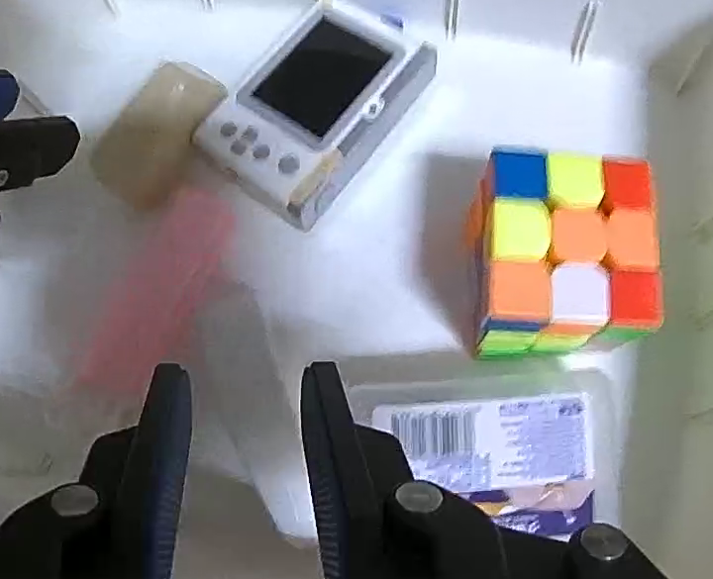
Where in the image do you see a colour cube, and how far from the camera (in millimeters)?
(569, 252), 169 millimeters

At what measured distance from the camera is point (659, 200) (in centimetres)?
22.7

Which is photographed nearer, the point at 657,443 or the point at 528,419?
the point at 528,419

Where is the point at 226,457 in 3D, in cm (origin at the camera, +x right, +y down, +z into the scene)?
(-4.4, 6.0, 20.7)

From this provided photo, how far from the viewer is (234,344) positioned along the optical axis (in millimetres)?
215

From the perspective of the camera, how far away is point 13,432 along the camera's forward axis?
21.1 centimetres

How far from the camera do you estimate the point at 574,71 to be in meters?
0.243

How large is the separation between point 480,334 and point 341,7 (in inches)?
5.53

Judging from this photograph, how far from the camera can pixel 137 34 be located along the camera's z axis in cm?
26.3

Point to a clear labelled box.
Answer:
(495, 440)

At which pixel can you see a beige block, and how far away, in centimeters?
(153, 129), 21.0 centimeters

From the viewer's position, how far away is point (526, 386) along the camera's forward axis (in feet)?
0.595

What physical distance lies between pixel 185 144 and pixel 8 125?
9.6 cm

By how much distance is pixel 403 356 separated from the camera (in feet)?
0.707

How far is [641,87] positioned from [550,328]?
0.140m

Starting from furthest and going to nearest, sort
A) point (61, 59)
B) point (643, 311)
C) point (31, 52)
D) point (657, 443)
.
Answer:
point (61, 59) → point (31, 52) → point (657, 443) → point (643, 311)

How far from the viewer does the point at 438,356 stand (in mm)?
215

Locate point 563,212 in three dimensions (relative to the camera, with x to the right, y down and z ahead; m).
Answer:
(0.062, -0.021, 0.172)

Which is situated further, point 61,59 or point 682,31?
point 61,59

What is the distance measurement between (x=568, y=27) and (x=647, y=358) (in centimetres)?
13.7
